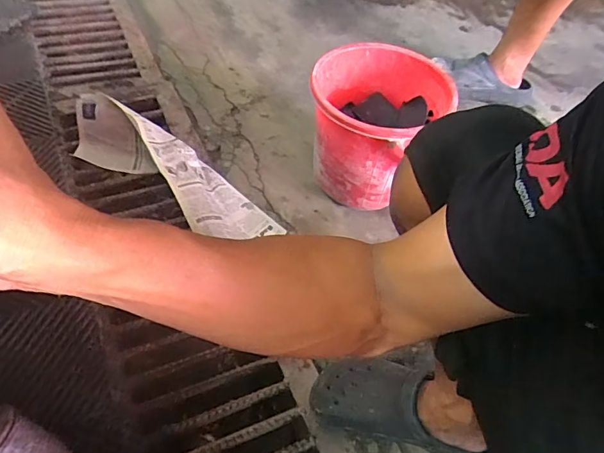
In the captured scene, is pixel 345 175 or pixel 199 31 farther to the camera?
pixel 199 31

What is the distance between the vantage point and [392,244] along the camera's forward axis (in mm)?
340

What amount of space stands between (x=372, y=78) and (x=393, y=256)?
2.044 ft

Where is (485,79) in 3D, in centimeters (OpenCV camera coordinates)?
(45.8, -36.8, 113.9)

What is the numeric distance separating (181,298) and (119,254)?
0.153 ft

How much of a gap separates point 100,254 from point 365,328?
0.190 m

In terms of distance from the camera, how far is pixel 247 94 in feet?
3.604

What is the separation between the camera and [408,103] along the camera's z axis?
2.793ft

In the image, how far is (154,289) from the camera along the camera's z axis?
0.246 meters

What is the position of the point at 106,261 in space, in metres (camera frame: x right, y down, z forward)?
(-0.095, 0.017, 0.222)

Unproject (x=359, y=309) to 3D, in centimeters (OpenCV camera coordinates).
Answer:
(4.1, 5.9, 32.2)

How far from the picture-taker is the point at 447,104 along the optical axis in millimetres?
790

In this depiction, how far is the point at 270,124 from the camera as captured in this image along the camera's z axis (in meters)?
1.032

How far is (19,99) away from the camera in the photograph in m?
0.997

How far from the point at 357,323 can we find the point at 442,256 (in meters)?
0.077

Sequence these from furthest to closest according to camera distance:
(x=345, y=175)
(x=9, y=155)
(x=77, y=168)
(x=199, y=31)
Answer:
(x=199, y=31)
(x=77, y=168)
(x=345, y=175)
(x=9, y=155)

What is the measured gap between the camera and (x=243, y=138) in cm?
101.3

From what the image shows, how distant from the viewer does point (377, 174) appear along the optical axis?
2.608 ft

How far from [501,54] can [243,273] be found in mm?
1067

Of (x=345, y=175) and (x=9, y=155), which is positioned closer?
(x=9, y=155)

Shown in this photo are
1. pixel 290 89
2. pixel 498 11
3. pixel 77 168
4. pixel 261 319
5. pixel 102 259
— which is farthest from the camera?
pixel 498 11

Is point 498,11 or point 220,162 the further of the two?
point 498,11

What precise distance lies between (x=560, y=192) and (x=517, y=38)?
984 millimetres
